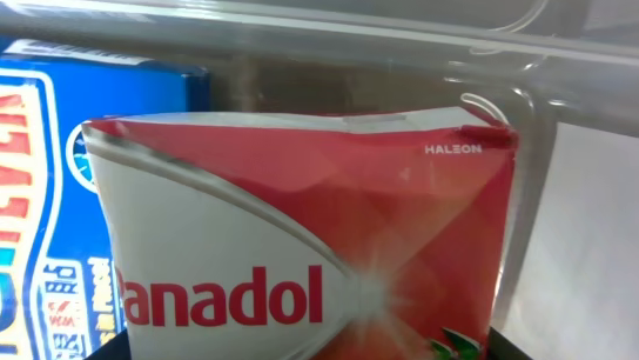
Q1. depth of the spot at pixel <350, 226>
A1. 5.7 cm.

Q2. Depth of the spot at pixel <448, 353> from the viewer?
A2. 6.2 cm.

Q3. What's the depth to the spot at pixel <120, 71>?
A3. 9.5 cm.

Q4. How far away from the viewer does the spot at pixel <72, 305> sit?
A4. 11.1 cm.

